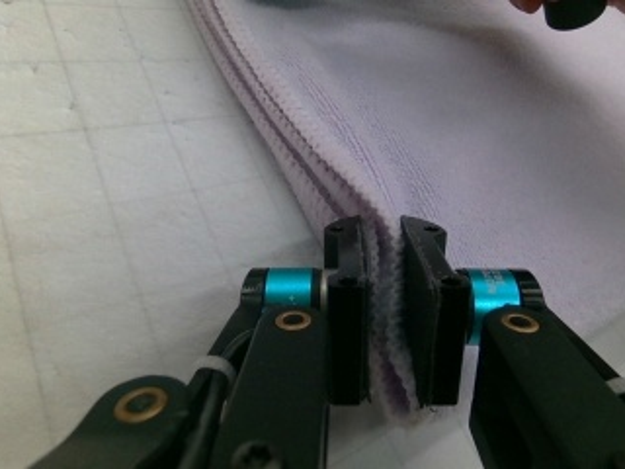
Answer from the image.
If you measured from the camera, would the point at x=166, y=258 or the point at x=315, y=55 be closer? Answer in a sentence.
The point at x=166, y=258 is in front.
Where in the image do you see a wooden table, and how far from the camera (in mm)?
No wooden table in view, so I can't say.
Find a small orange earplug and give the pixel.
I'd need a view that shows the small orange earplug, and this one doesn't.
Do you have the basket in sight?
No
